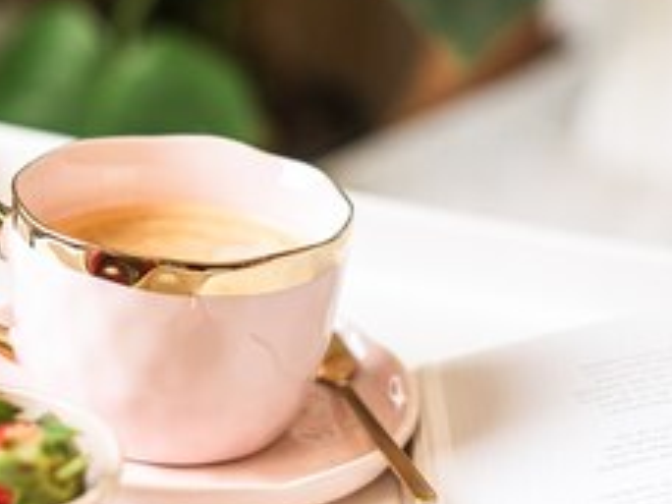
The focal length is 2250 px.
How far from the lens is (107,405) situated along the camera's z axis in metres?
0.75

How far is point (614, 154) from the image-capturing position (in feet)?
5.44

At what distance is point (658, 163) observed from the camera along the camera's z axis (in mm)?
1638

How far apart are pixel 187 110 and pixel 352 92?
2.42 feet

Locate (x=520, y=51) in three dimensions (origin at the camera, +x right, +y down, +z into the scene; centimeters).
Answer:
(18, -19, 221)

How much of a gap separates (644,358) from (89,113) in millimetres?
835

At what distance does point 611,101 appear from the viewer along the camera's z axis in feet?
5.46

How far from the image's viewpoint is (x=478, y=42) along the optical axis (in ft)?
5.12

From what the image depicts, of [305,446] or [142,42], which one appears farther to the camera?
[142,42]

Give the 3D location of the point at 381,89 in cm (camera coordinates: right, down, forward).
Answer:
(5, -16, 230)

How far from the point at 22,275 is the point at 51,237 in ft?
0.08

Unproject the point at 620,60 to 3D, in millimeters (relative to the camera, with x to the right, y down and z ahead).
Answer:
(207, -140, 1663)

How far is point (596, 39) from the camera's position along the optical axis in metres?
1.74

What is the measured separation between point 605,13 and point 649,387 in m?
0.94

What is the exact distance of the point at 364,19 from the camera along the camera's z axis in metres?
2.29

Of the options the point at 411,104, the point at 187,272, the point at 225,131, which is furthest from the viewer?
the point at 411,104

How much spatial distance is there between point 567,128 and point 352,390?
3.16 feet

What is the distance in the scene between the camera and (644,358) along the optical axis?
2.72 ft

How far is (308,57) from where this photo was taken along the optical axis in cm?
233

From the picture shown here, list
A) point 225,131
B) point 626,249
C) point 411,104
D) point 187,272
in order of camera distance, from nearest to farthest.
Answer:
point 187,272 → point 626,249 → point 225,131 → point 411,104

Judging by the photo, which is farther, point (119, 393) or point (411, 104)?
point (411, 104)

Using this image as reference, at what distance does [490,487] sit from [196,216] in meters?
0.14

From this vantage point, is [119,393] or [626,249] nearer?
[119,393]
